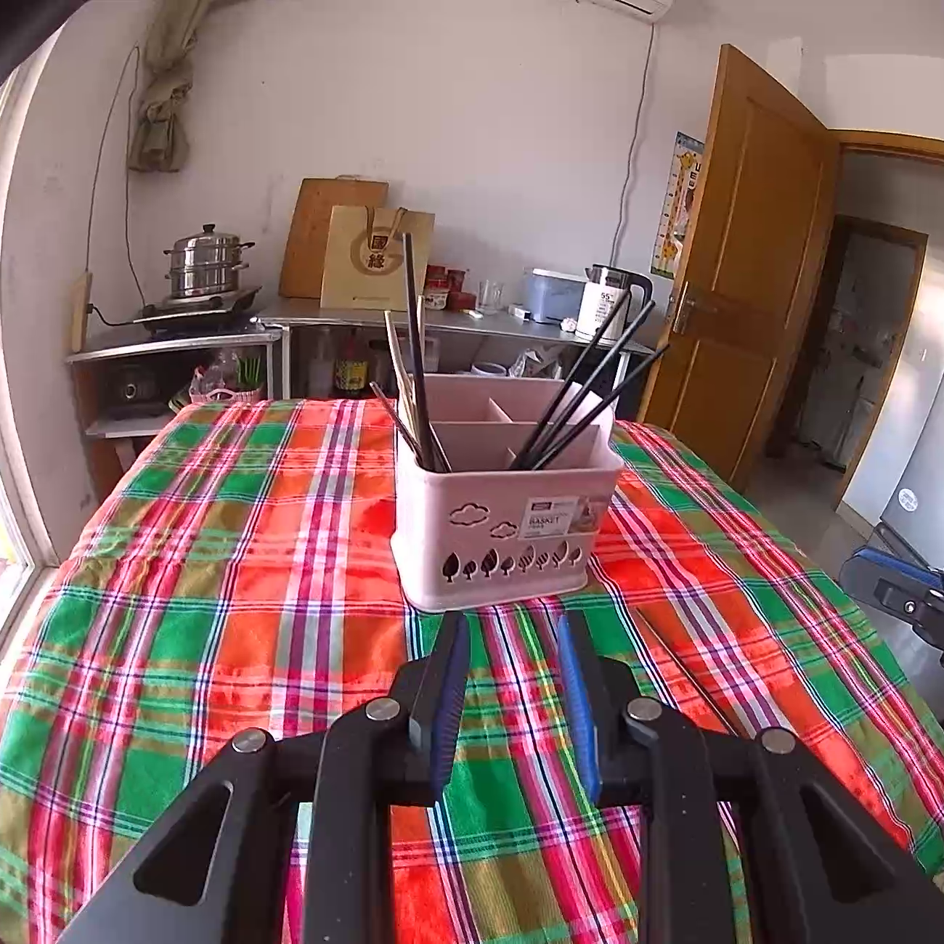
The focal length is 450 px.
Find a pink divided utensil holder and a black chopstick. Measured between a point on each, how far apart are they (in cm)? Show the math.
Pink divided utensil holder: at (480, 536), depth ≈ 29.0 cm
Black chopstick: at (541, 428), depth ≈ 27.3 cm
Offset across the image ≈ 7.8 cm
Depth offset = 29.0 − 27.3 = 1.7 cm
Straight-line distance = √(offset across the image² + depth offset²) = √(7.8² + 1.7²) = 8.0 cm
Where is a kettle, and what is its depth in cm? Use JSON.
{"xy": [605, 283], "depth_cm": 118.6}
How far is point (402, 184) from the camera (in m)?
1.21
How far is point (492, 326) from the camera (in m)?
1.23
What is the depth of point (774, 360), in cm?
158.5
